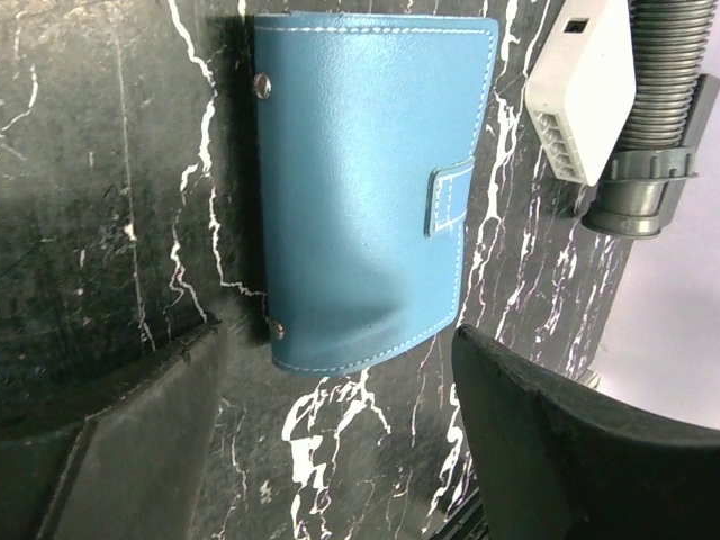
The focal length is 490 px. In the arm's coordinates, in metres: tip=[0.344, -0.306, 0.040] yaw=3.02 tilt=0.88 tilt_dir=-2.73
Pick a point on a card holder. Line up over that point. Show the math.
Card holder: pixel (371, 81)
Going straight down, the gripper lands at: (336, 332)
Error right in the picture: about 0.008 m
Error up in the picture: about 0.072 m
Picture right, in the arm's axes = (cos(yaw), sin(yaw)) = (cos(3.02), sin(3.02)) = (-0.993, 0.121)
Picture up, in the arm's axes = (-sin(yaw), cos(yaw)) = (-0.121, -0.993)
Move = error right * picture right + error up * picture up = 0.008 * (-0.993, 0.121) + 0.072 * (-0.121, -0.993) = (-0.017, -0.071) m
Target = tip + move = (0.344, -0.306) + (-0.017, -0.071) = (0.327, -0.377) m
Length of the move = sqrt((-0.017)^2 + (-0.071)^2) = 0.073 m
Lined up before moving (within 0.02 m)? 0.073 >= 0.02, so no
